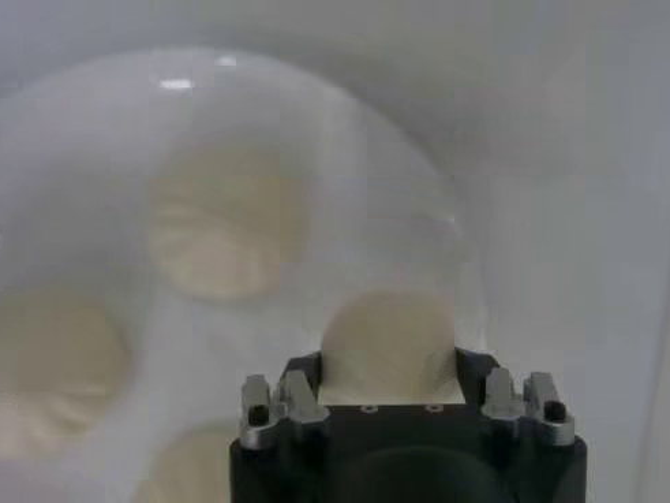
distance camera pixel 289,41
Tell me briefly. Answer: 10.9 inches from the camera.
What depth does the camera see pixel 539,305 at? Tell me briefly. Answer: Roughly 12.7 inches from the viewpoint.
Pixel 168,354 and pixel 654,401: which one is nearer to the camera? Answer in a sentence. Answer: Pixel 168,354 is closer.
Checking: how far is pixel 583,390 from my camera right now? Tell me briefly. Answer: About 13.2 inches from the camera.
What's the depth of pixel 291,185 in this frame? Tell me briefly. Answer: Somewhere near 10.8 inches.
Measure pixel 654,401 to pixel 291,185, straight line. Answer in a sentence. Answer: The distance is about 13.4 inches.
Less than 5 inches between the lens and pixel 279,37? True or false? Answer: false
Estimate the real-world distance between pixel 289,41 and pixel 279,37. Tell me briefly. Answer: ~0.3 inches
